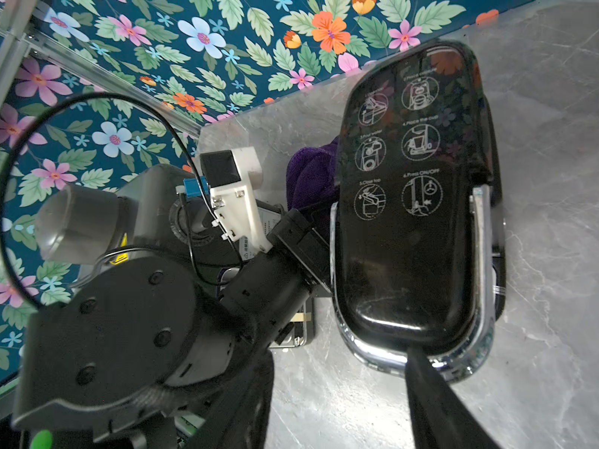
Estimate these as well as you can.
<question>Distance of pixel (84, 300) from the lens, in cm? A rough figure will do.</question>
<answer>Roughly 13cm.</answer>
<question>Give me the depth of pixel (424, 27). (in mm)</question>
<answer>I'd say 409mm.</answer>
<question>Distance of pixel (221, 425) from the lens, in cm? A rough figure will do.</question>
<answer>It's about 6cm away.</answer>
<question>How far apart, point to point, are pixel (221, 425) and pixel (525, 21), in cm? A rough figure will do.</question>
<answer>~54cm</answer>
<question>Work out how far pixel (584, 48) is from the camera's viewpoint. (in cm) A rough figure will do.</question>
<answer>27cm.</answer>
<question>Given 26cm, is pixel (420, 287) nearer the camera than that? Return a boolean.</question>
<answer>true</answer>
